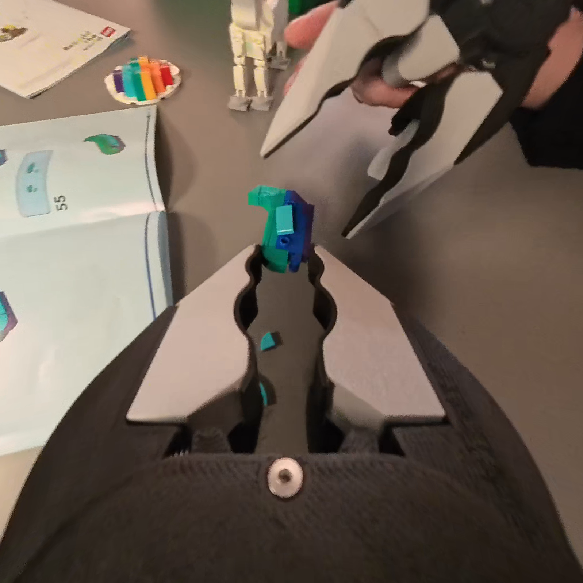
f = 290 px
Could you tell me how far apart the closed booklet seen at x=29, y=41 and the point at x=540, y=551 really are?
A. 31.0 centimetres
B. 107.7 centimetres
C. 71.1 centimetres
D. 47.0 centimetres
Answer: D.
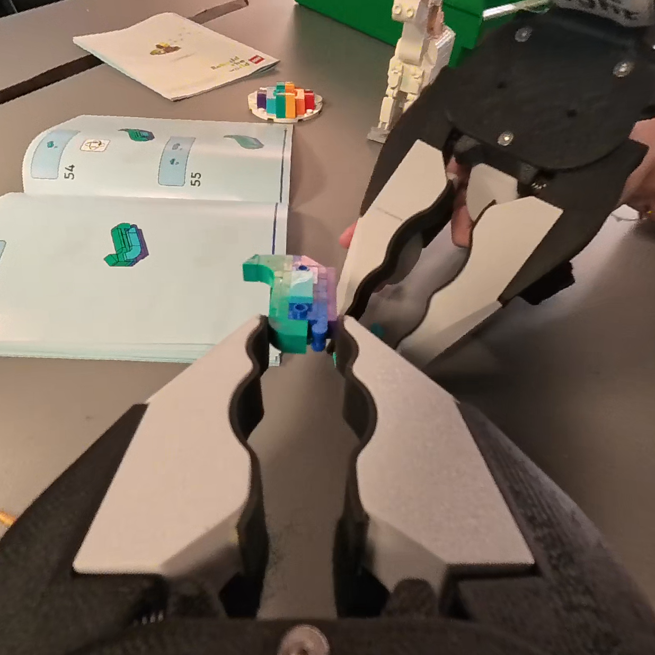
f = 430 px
Could you tell me how far apart the point at x=436, y=253 and the stiff build seen at x=292, y=294 really are?
A. 3.4 centimetres
B. 15.5 centimetres
C. 7.2 centimetres
Answer: B.
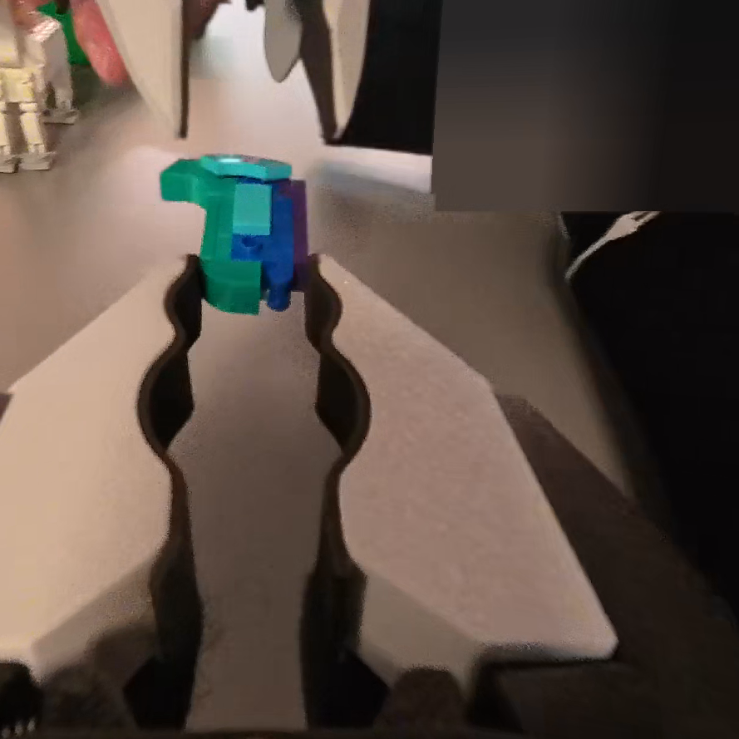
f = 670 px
Could you tell me how far apart the teal-blue-purple brick sub-assembly seen at x=241, y=235 and the point at x=181, y=36 really are?
A. 6.8 centimetres
B. 4.7 centimetres
Answer: B.
